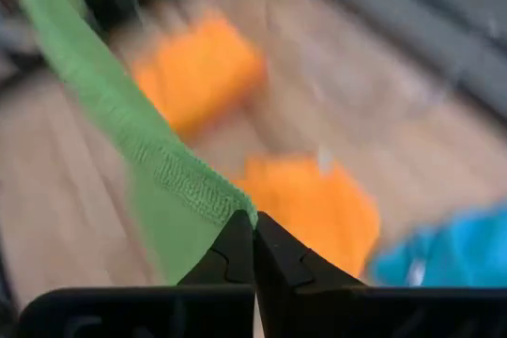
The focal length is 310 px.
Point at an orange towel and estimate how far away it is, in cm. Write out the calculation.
Position in the image: (315, 202)
Opposite edges: (264, 160), (373, 244)
Apparent span = sqrt((373 - 264)^2 + (244 - 160)^2) = 138 px
Actual span: about 18.1 cm
Distance = focal length * actual span / apparent span = 310 * 18.1 / 138 = 40.7 cm
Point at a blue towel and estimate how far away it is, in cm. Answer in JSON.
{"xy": [469, 253], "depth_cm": 35.6}
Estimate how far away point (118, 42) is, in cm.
63.0
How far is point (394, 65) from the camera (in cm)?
49.5
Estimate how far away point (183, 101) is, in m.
0.476
